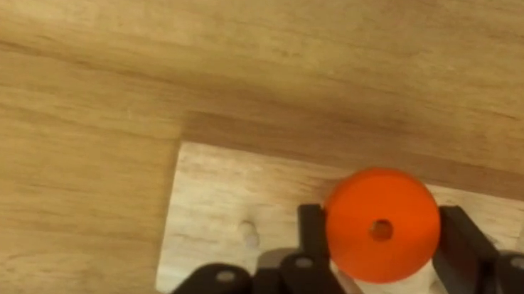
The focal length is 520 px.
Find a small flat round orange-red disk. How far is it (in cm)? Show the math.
Pixel: (375, 205)
Edge pixels: (380, 168), (385, 283)
Apparent size = √((385 − 380)² + (283 − 168)²) = 115 px
Real size ≈ 3.5 cm
Depth = focal length × real size ÷ apparent size = 520 × 3.5 ÷ 115 = 15.8 cm
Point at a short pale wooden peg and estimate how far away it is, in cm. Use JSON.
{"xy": [250, 234], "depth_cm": 17.6}
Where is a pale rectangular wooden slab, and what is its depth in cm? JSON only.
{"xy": [211, 198], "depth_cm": 17.2}
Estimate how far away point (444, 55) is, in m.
0.19
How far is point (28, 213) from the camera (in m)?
0.17
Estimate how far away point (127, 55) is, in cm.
16.5
